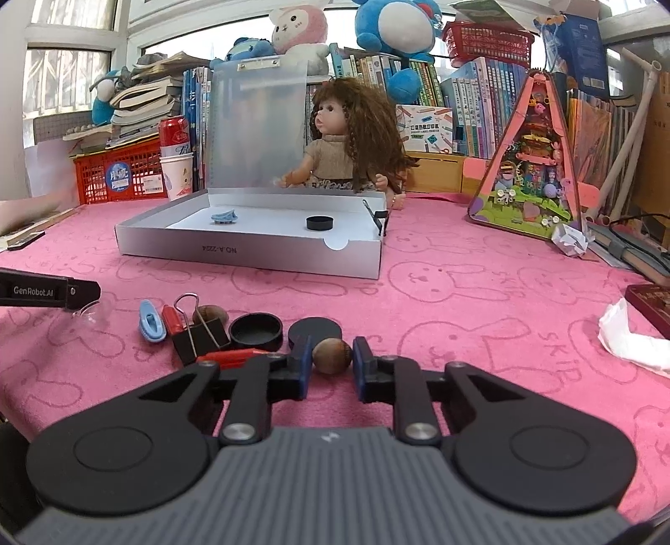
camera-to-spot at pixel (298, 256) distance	271 mm
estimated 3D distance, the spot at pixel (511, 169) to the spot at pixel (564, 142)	96 mm
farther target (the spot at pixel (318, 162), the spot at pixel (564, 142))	the spot at pixel (318, 162)
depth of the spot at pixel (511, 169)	387 mm
